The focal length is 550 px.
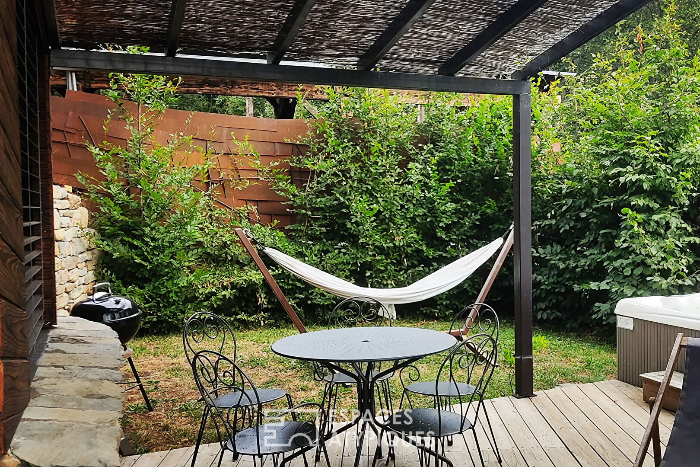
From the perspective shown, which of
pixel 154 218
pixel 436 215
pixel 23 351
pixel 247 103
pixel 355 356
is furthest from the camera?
pixel 247 103

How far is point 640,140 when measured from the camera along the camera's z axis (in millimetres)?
4270

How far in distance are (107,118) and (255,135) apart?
4.39ft

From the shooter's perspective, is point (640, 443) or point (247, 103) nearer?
point (640, 443)

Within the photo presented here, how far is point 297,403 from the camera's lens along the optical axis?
3164 millimetres

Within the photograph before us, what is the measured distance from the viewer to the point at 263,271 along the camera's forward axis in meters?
3.81

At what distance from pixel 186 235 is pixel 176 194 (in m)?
0.37

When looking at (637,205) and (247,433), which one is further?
(637,205)

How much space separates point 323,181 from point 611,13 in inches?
126

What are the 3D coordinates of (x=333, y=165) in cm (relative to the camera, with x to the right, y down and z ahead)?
(-16, -66, 532)

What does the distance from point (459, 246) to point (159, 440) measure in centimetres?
370

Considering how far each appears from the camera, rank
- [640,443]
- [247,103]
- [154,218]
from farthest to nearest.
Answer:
[247,103] → [154,218] → [640,443]

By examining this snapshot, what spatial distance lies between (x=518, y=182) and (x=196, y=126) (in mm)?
3218

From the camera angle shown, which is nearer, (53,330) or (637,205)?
(53,330)

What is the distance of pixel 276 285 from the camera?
3.90 meters

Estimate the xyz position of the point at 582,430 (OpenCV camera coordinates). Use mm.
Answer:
(1113, 942, 2609)

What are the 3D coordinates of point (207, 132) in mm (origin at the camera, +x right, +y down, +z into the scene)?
(-1350, -954, 5156)

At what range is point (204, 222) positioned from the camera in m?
4.94

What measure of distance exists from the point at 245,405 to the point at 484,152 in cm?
404

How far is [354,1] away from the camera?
2270mm

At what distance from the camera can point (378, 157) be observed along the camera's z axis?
212 inches

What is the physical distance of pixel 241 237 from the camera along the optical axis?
148 inches

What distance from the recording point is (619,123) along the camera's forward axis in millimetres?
4418
